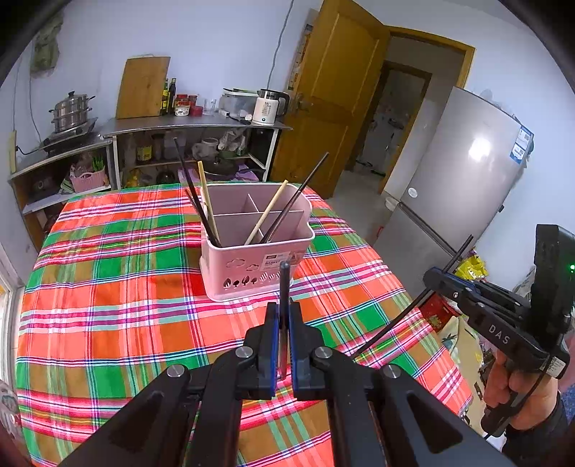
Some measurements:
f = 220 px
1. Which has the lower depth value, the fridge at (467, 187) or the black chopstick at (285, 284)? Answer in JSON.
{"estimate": "black chopstick"}
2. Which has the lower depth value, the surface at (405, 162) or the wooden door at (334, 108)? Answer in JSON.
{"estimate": "wooden door at (334, 108)"}
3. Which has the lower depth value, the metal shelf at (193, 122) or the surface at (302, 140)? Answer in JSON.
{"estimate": "metal shelf at (193, 122)"}
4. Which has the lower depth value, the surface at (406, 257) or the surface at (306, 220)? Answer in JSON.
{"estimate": "surface at (306, 220)"}
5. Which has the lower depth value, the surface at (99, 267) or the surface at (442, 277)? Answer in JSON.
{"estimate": "surface at (442, 277)"}
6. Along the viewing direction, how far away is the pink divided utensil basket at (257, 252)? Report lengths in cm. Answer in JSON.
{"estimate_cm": 27.0}
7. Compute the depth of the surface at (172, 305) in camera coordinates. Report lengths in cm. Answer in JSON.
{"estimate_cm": 28.0}
